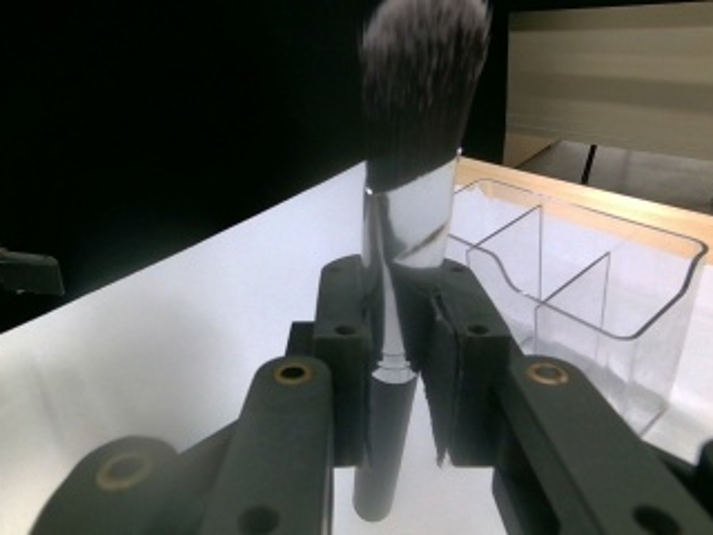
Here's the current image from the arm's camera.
Which object lies further away from the lens, the makeup brush at [404, 255] or the point at [560, 230]?
(1) the point at [560, 230]
(2) the makeup brush at [404, 255]
(1) the point at [560, 230]
What is the depth value of the point at [411, 360]?
(1) 18.0 centimeters
(2) 9.0 centimeters
(2) 9.0 centimeters
Quick one: depth of the point at [451, 141]?
(1) 7.5 centimeters
(2) 4.1 centimeters
(1) 7.5 centimeters
Camera-to-point at [261, 255] range?
(1) 47.3 centimeters
(2) 97.2 centimeters
(1) 47.3 centimeters
